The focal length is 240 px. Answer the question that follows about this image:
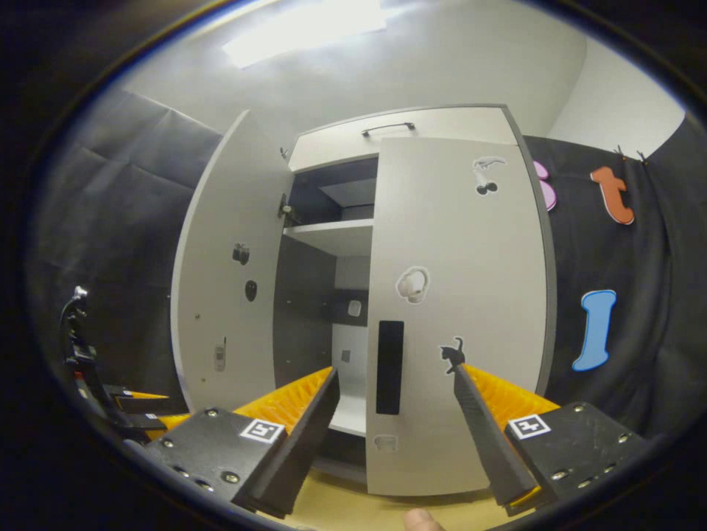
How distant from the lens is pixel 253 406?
9.2 centimetres

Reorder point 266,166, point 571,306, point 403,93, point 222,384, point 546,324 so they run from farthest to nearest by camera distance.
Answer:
point 403,93, point 571,306, point 266,166, point 222,384, point 546,324

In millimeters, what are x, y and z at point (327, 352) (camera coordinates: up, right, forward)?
(-292, -85, 656)

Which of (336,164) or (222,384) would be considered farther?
(336,164)

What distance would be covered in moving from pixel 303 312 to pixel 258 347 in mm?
176

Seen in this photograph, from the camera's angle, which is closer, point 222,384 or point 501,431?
point 501,431

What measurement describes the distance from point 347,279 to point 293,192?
0.347 m

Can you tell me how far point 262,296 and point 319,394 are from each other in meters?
0.324

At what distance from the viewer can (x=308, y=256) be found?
56.3 centimetres

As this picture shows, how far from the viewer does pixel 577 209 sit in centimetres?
48.9

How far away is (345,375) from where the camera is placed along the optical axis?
2.219ft

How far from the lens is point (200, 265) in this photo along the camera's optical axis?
27.2 centimetres

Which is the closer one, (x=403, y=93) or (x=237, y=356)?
(x=237, y=356)

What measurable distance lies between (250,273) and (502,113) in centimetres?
61.2

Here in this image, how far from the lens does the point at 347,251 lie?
0.626 metres

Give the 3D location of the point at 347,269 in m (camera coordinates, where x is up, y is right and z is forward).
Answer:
(-0.014, -0.020, 0.722)

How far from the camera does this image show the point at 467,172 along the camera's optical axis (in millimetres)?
275

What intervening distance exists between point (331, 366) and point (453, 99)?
1.784 metres

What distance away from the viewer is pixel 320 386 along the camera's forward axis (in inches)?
4.76

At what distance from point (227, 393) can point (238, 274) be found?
0.213 metres

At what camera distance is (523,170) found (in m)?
0.252

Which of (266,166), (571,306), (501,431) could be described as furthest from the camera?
(571,306)

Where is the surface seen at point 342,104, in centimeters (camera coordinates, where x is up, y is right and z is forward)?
(121.9, -13.5, 124.5)
